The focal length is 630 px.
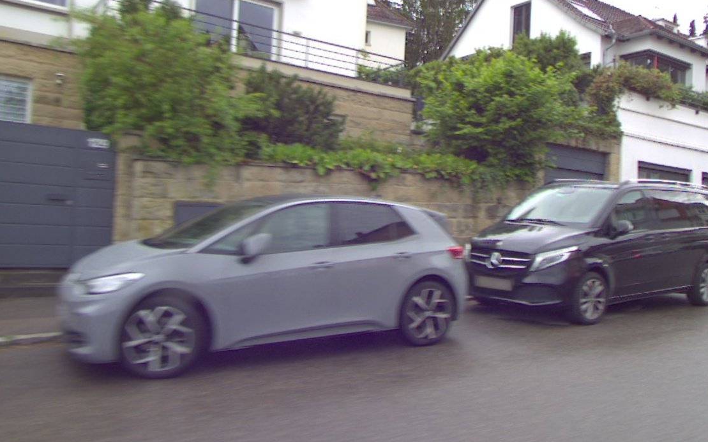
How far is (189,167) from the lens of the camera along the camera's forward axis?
987 centimetres

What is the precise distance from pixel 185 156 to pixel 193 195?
1.98ft

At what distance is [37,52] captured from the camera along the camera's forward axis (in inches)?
509

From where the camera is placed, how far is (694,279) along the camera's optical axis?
9.84m

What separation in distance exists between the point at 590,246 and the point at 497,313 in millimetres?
1460

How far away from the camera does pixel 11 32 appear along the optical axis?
12.8m

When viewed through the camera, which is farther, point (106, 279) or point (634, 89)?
point (634, 89)

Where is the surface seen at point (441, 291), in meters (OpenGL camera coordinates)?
(0.96, -0.74, -6.87)

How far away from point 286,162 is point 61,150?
348 centimetres

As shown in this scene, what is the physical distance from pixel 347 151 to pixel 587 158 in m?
7.28

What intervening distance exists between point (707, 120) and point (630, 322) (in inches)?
546

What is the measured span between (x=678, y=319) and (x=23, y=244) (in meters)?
8.98

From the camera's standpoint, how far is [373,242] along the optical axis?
6.43m

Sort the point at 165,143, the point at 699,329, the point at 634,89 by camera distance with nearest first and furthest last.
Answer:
the point at 699,329 → the point at 165,143 → the point at 634,89

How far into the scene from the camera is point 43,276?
353 inches

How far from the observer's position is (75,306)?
5119 millimetres

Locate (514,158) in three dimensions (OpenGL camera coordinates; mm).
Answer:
(3585, 1353, -13968)

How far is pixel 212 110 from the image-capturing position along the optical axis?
32.3 ft

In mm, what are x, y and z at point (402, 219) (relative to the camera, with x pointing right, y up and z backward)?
(520, 23, -6696)

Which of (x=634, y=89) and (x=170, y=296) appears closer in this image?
(x=170, y=296)

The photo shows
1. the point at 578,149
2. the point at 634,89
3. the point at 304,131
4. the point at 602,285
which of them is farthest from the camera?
the point at 634,89

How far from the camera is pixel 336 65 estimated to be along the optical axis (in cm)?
1826

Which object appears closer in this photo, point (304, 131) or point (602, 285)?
point (602, 285)
